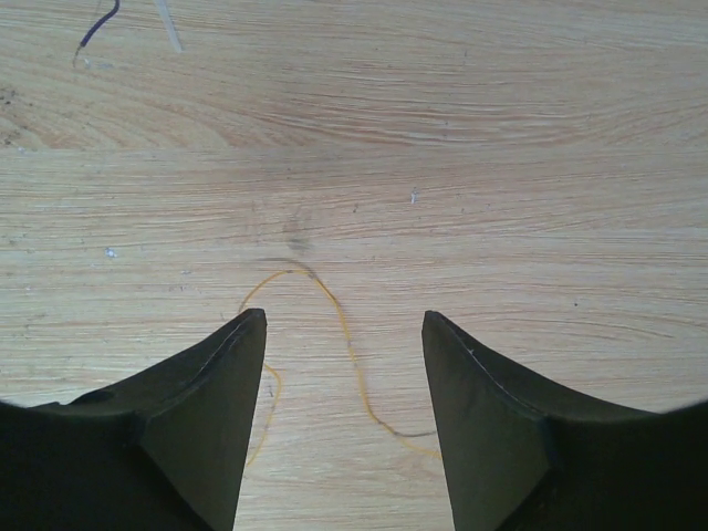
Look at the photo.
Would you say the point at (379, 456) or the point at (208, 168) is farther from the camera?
point at (379, 456)
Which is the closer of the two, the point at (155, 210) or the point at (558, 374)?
point at (155, 210)
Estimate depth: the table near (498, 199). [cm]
26.5
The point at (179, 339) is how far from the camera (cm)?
25.0
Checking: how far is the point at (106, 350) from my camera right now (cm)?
24.5
